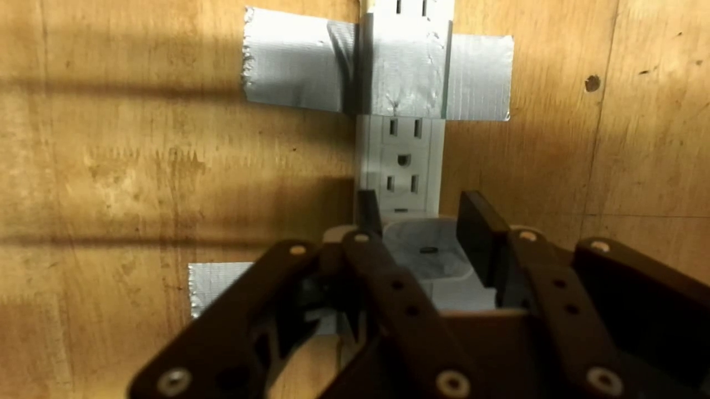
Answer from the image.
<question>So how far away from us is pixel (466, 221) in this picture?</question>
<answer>Depth: 16.4 cm.</answer>
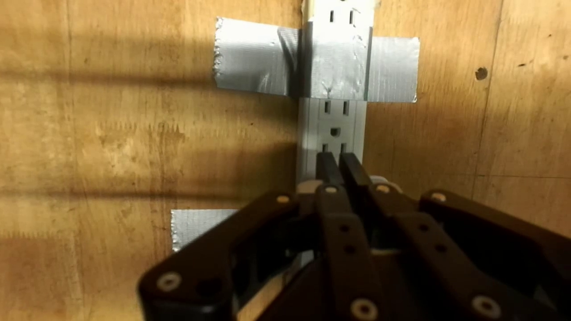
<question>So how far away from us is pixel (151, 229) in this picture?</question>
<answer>Depth: 24.5 cm.</answer>
